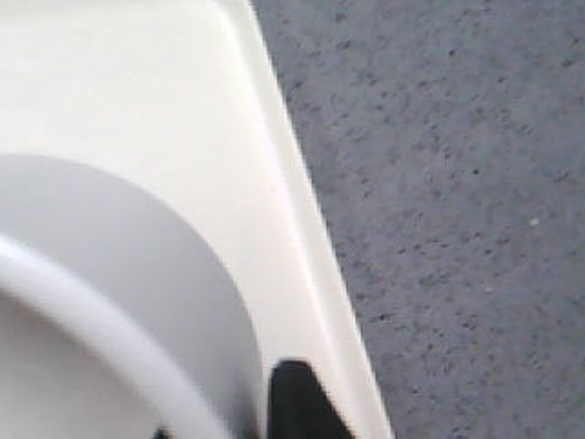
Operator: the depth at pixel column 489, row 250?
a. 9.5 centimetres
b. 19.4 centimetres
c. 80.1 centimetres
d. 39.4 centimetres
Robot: d
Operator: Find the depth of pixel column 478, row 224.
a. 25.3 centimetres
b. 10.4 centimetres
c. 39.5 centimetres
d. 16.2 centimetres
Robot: c
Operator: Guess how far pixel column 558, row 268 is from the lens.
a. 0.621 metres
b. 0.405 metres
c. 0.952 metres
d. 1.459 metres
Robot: b
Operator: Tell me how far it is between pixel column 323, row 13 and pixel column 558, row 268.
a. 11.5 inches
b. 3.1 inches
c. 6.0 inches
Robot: c
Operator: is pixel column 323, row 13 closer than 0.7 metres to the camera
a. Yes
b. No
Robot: a
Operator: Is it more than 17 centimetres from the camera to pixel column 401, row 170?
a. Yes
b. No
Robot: a
